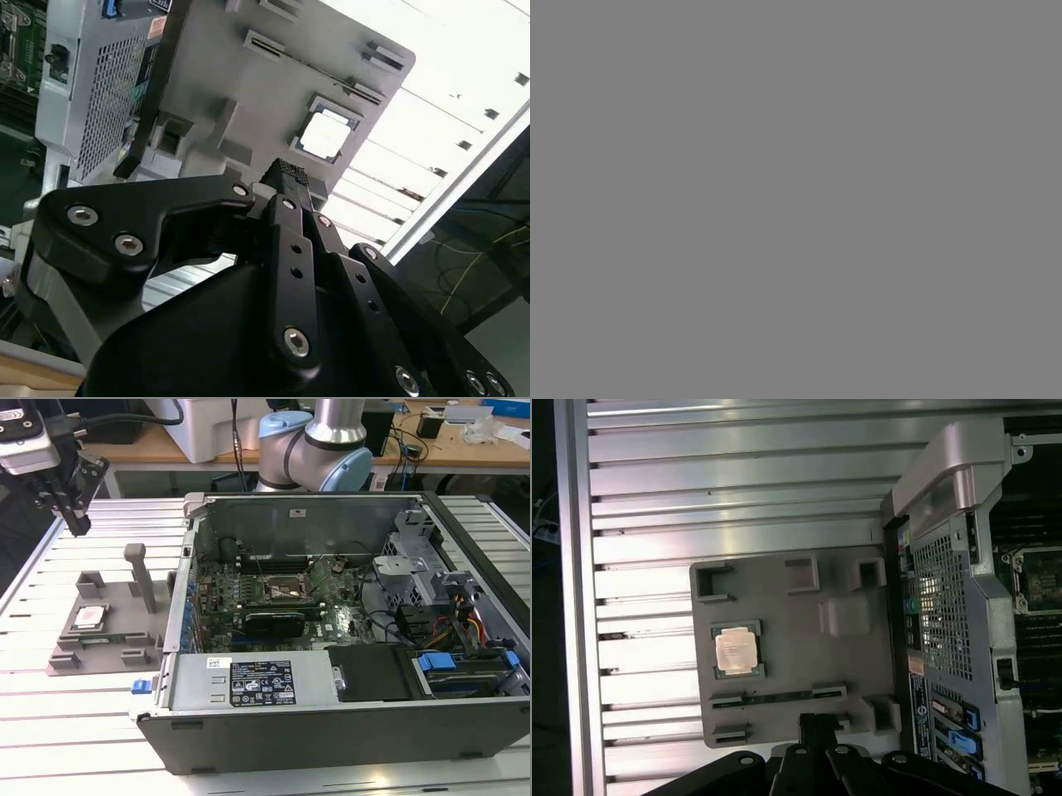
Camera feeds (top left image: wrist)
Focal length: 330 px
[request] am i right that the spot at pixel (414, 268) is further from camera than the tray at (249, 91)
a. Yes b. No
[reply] a. Yes
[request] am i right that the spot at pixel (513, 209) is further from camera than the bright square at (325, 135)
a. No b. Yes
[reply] b. Yes
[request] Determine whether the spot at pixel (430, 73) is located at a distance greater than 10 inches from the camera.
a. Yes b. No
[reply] a. Yes
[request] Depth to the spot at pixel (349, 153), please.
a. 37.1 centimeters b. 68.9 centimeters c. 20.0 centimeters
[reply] a. 37.1 centimeters
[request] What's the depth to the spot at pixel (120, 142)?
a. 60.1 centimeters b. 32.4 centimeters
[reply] b. 32.4 centimeters
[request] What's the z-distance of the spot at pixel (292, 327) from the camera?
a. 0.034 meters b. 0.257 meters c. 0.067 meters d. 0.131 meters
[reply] c. 0.067 meters
